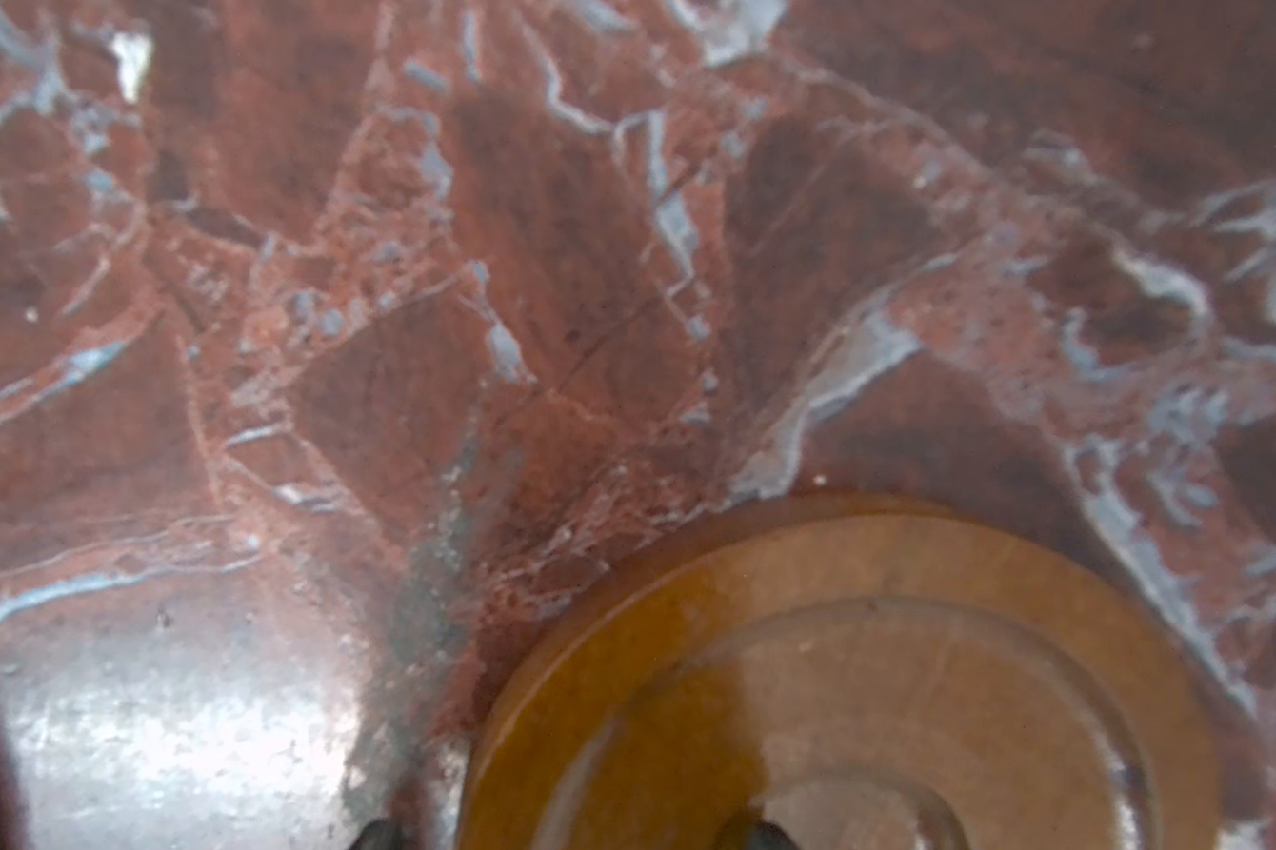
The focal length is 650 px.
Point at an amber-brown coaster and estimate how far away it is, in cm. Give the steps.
Position in the image: (856, 672)
Endpoints: (469, 773), (1215, 773)
Size in pixels = 1215 - 469 = 746 px
Real size ≈ 10.3 cm
Distance from the camera = focal length × real size / size in pixels = 650 × 10.3 / 746 = 9.0 cm
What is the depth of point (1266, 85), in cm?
7.9
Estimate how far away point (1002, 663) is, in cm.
8.5
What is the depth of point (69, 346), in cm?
8.1
